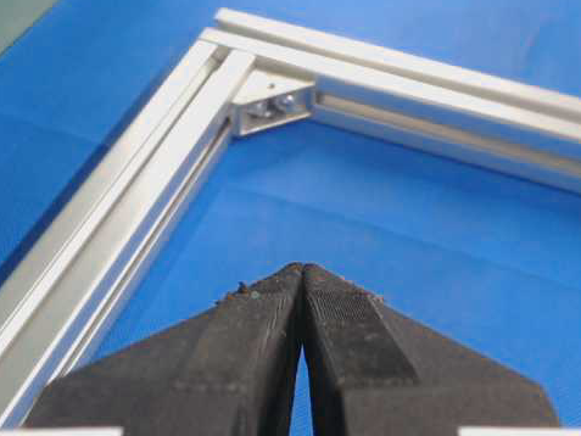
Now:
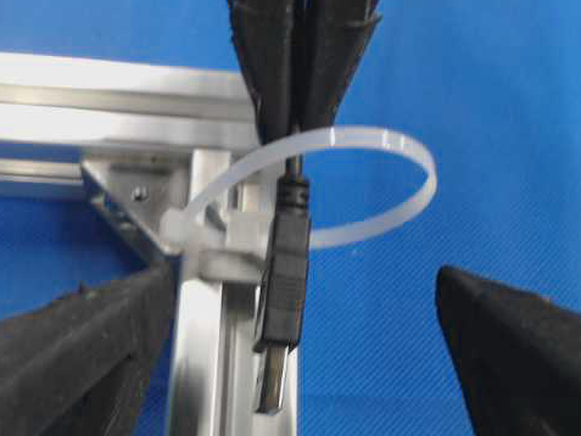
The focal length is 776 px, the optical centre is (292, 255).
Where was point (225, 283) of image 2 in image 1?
out of view
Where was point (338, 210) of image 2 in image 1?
out of view
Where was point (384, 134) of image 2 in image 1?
out of view
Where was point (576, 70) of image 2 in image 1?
out of view
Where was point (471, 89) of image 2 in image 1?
out of view
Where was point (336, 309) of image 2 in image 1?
out of view
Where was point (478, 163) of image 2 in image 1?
out of view
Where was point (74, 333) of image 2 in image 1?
on the gripper
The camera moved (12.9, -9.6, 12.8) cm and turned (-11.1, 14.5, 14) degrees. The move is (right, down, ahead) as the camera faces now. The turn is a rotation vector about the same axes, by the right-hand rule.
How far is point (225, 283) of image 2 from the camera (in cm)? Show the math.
Same point in image 1: out of view, so can't triangulate
Depth ≈ 19.3 cm
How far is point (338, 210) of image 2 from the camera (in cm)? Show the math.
Same point in image 1: out of view, so can't triangulate
Depth ≈ 24.0 cm
